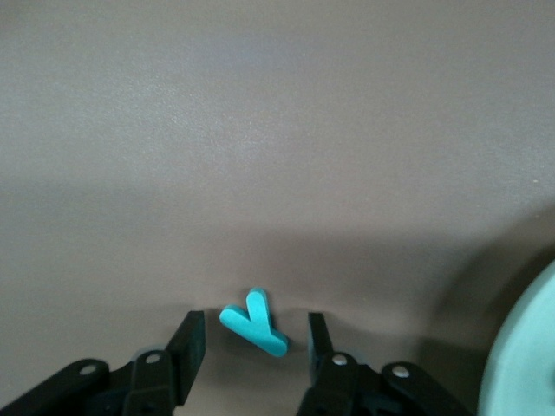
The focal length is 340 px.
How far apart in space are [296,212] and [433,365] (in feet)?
0.32

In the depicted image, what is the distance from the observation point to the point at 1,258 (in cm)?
16.8

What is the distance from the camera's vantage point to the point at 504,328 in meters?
0.13

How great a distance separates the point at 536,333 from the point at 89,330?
0.21 m

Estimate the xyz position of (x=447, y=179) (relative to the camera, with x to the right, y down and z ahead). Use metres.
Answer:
(0.076, -0.013, 0.152)

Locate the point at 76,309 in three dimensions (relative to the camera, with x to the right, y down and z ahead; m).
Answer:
(-0.102, 0.051, 0.168)

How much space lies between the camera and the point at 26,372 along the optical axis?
6.75 inches

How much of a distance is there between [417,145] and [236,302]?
11.2 centimetres

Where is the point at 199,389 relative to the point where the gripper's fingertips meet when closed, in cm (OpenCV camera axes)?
(-2.9, 3.0, 0.2)

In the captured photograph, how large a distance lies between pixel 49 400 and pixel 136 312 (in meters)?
0.07

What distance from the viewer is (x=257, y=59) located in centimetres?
15.4

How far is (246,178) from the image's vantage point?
158 millimetres

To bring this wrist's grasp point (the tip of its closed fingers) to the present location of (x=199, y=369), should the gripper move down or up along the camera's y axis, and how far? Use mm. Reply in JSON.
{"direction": "down", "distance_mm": 20}

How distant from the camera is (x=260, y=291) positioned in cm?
15.7

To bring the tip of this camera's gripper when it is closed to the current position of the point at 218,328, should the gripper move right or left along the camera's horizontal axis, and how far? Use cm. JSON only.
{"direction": "left", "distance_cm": 1.9}

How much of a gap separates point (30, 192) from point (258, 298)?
12.5 centimetres

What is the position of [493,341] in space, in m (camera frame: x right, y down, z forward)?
(0.099, 0.061, 0.153)

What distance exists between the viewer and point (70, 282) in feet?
0.55

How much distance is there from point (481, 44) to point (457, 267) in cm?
10.0

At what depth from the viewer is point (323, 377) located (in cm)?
10.6

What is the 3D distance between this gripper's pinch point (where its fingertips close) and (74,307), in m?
0.09

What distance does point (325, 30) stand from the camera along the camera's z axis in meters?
0.15
